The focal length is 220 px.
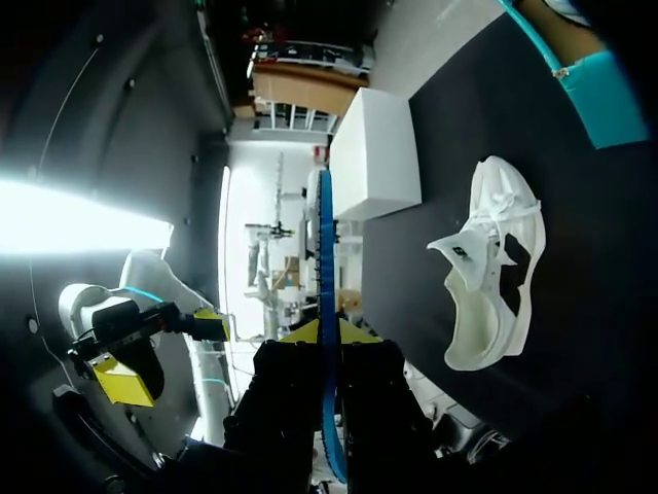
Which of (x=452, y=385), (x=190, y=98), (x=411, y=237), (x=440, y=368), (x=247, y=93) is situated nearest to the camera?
(x=452, y=385)

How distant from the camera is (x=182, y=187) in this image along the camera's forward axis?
367.1 cm

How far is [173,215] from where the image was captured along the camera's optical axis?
3420 millimetres

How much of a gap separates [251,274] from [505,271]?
161.2 cm

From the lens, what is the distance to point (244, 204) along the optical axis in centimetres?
442.7

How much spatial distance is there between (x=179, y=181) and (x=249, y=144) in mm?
1801

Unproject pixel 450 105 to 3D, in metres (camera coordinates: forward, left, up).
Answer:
(0.333, -0.251, 0.282)

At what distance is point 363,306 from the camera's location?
2.696ft

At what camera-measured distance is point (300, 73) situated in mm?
2448

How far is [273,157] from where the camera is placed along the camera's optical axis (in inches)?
177.28

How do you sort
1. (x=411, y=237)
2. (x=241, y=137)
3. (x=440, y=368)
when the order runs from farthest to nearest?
(x=241, y=137) > (x=411, y=237) > (x=440, y=368)

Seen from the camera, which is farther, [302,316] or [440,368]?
[302,316]

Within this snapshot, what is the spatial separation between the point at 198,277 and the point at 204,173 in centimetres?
234.3

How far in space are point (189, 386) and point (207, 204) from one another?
4157 mm

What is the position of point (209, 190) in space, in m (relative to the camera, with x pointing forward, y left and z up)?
(4.227, 2.675, 1.138)

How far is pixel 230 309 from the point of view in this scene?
4399 millimetres

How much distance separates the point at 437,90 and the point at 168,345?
4706 millimetres

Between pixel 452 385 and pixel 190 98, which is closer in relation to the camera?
pixel 452 385

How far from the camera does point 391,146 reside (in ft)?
1.492

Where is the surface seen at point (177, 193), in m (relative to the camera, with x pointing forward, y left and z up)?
(3.503, 3.037, 0.959)

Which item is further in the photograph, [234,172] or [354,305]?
[234,172]

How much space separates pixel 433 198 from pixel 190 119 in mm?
4946

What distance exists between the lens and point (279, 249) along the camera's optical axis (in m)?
4.353
